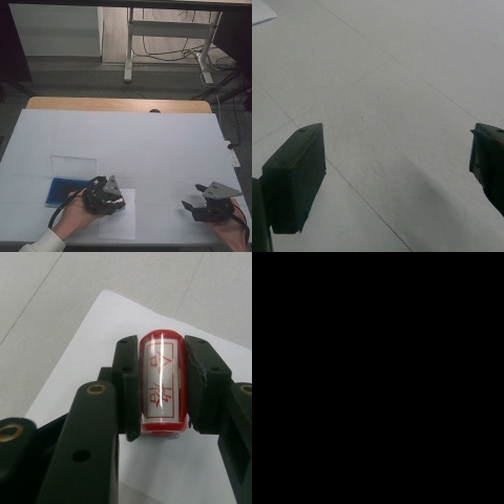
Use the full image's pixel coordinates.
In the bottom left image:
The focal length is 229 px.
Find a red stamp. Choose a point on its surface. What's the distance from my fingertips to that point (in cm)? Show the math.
Where the fingertips would meet: pixel (155, 368), depth ≈ 10.8 cm
Red stamp: pixel (162, 380), depth ≈ 10.3 cm
Forward = object depth - fingertip depth = 10.3 - 10.8 = -0.5 cm
Right of the fingertips ≈ 0.3 cm
Down from the fingertips ≈ 0.6 cm
Distance = sqrt(forward^2 + right^2 + down^2) = sqrt((-0.5)^2 + 0.3^2 + 0.6^2) = 0.8 cm
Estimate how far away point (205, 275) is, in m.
0.160
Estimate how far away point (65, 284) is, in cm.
15.4
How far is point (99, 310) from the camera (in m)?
0.149
